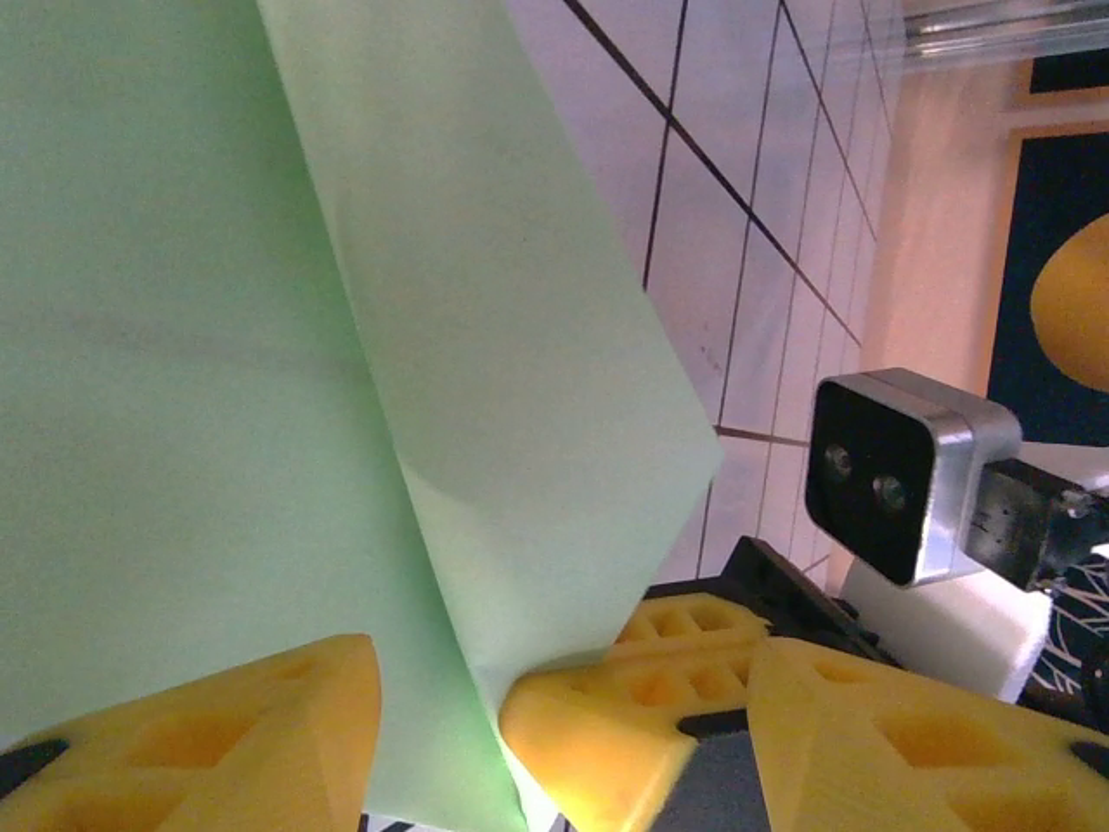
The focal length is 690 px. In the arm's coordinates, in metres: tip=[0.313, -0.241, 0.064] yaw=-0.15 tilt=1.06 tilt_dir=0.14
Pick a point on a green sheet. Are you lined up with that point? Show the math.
Green sheet: at (210, 486)
Going straight down, the gripper lands at: (293, 581)
Error right in the image ≈ -0.013 m
Error up in the image ≈ 0.021 m
Image right, in the arm's axes = (cos(yaw), sin(yaw)) = (cos(-0.15), sin(-0.15)) = (0.989, -0.149)
Image up, in the arm's axes = (-sin(yaw), cos(yaw)) = (0.149, 0.989)
Move = error right × image right + error up × image up = -0.013 × (0.989, -0.149) + 0.021 × (0.149, 0.989) = (-0.010, 0.023) m
Goal = tip + move = (0.313, -0.241) + (-0.010, 0.023) = (0.303, -0.218) m
Distance to move = √((-0.010)² + 0.023²) = 0.025 m
Lined up (within 0.02 m)? 0.025 ≥ 0.02, so no
